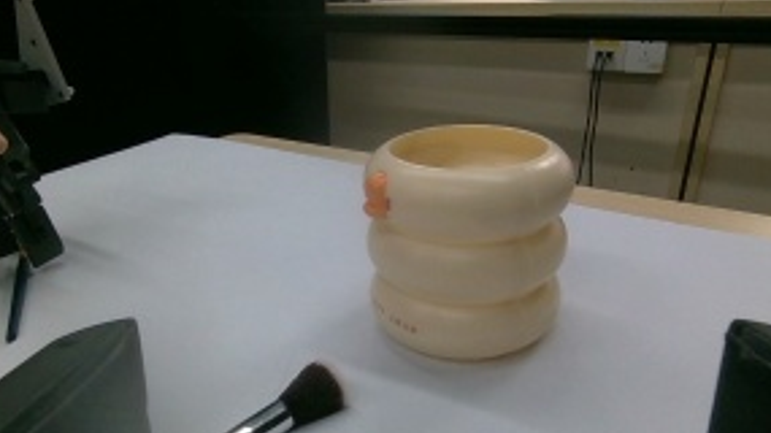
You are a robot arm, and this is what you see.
To group a napkin with the stick @ (14,301), which side of the photo, right or left, should it be placed on? Format: JSON
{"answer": "left"}
If the photo were rotated 90 degrees counterclockwise, would the cup @ (472,239) appear above or below the stick @ (14,301)? Format: JSON
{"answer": "above"}
